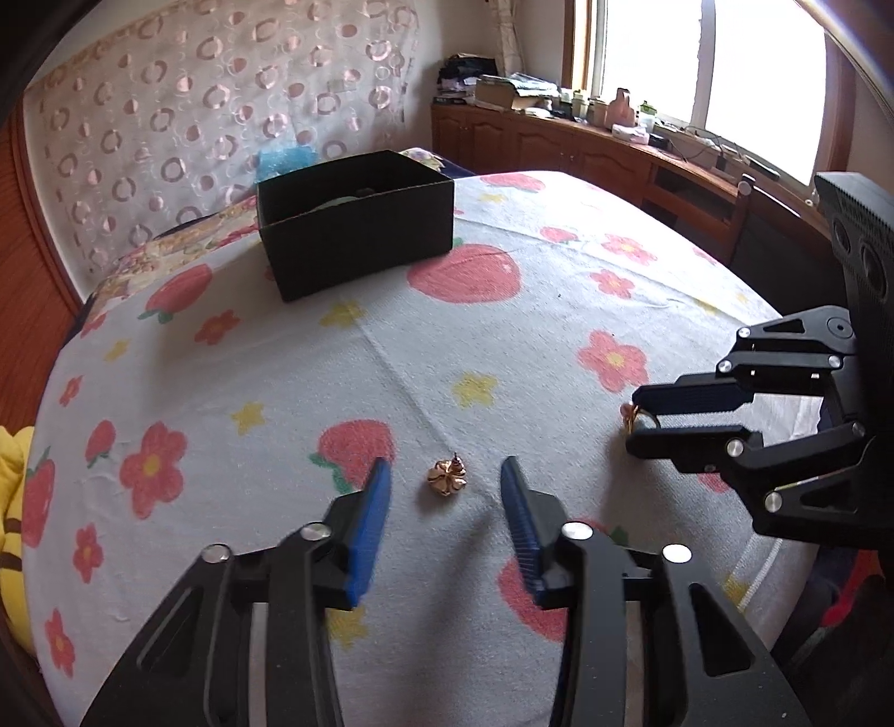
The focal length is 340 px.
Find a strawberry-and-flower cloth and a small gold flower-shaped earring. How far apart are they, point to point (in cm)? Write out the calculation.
Strawberry-and-flower cloth: at (503, 347), depth ≈ 17.8 cm
Small gold flower-shaped earring: at (447, 479), depth ≈ 12.8 cm
Difference in the image plane ≈ 6.2 cm
Depth difference = 17.8 − 12.8 = 5.0 cm
Total distance = √(difference in the image plane² + depth difference²) = √(6.2² + 5.0²) = 8.0 cm
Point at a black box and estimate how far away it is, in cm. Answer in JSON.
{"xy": [357, 221], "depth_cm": 18.7}
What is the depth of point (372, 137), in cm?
165.4
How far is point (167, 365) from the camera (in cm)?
17.1
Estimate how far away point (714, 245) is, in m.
0.86
